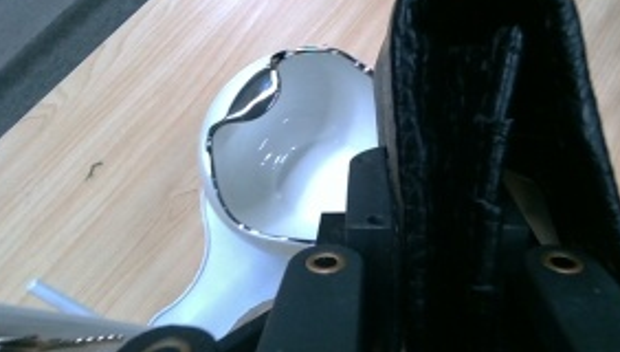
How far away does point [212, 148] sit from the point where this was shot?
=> around 28.5 cm
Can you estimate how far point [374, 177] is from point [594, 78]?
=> around 36.3 cm
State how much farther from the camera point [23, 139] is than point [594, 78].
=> around 8.6 cm
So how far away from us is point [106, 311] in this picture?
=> around 37.8 cm
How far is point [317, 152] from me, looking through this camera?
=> around 37.2 cm
